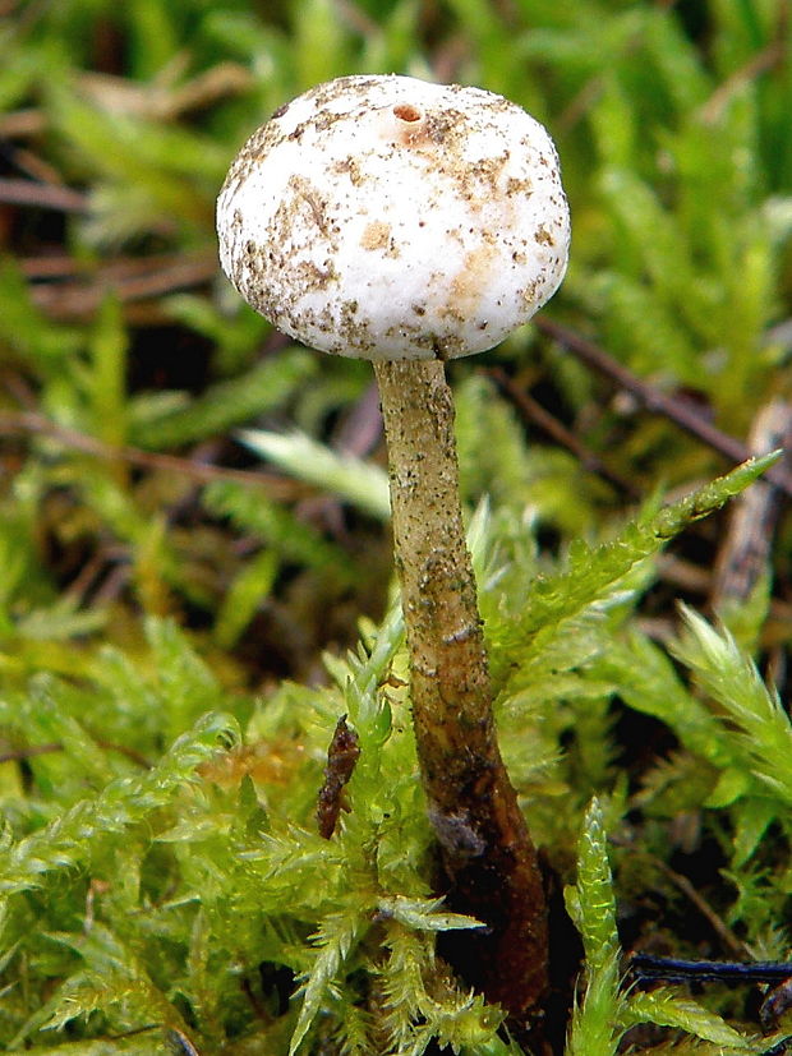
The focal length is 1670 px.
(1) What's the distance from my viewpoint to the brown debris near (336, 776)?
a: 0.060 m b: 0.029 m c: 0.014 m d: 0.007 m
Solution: a: 0.060 m
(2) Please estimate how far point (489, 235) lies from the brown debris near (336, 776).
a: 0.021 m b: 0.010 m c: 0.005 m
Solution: a: 0.021 m
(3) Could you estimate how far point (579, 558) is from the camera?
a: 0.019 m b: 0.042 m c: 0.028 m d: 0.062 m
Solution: d: 0.062 m
